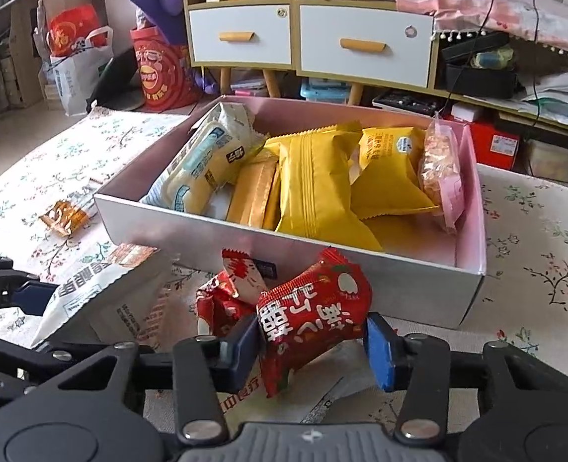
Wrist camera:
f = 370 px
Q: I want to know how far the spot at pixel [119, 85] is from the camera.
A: 148.3 centimetres
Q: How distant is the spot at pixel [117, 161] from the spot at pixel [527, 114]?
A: 91.3 centimetres
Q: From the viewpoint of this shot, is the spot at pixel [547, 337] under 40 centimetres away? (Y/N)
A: Y
